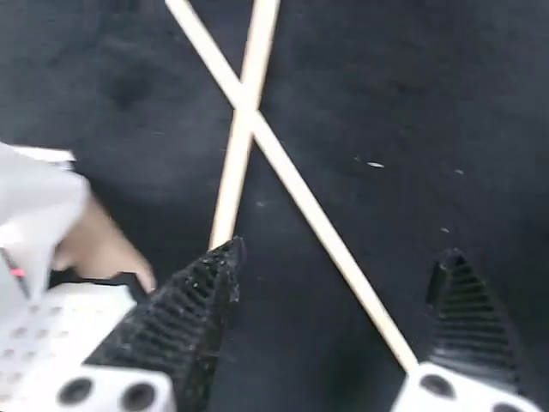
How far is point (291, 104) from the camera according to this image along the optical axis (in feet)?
0.52

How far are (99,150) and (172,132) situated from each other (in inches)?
1.27

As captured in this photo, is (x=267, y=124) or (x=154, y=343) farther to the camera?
(x=267, y=124)

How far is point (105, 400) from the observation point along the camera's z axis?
72 millimetres

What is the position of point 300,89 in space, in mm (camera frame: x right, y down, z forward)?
(13, -45, 158)

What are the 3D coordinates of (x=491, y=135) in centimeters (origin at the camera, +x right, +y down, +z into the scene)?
(8.9, -2.6, 15.6)

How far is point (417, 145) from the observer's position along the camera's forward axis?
157mm

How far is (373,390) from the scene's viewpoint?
0.17 m

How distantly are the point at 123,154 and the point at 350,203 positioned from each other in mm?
97

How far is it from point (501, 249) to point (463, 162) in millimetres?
39

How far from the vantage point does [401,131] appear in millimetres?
157

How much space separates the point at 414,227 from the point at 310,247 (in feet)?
0.14

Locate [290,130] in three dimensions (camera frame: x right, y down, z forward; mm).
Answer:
(9, -29, 160)

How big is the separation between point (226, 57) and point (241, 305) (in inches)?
4.07

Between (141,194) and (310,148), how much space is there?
73 millimetres

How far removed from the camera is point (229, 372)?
0.17 meters

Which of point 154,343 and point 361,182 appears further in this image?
point 361,182

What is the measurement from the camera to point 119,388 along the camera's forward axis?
0.07 meters

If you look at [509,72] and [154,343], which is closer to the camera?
[154,343]

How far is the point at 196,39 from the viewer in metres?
0.16

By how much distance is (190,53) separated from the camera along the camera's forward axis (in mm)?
158
